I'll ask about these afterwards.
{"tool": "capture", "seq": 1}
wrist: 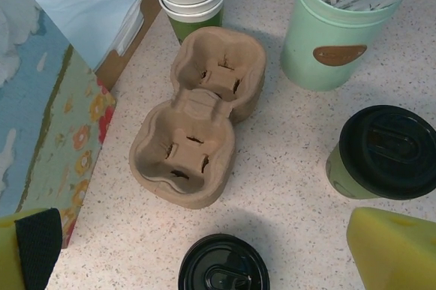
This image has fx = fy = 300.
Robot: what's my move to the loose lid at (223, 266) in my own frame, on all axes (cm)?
2.5 centimeters right, 20.5 centimeters down and 13.4 centimeters forward
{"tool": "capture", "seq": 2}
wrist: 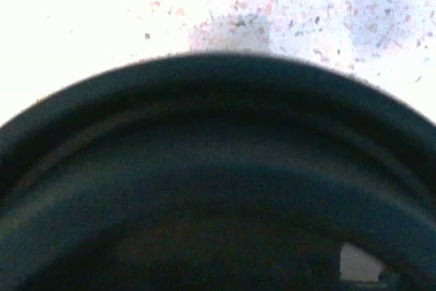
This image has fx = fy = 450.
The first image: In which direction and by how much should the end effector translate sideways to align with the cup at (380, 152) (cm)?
15.9 centimeters right
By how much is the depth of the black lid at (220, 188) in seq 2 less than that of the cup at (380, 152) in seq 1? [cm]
20.5 centimeters
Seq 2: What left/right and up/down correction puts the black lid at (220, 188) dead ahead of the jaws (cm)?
0.1 centimeters left and 4.3 centimeters up
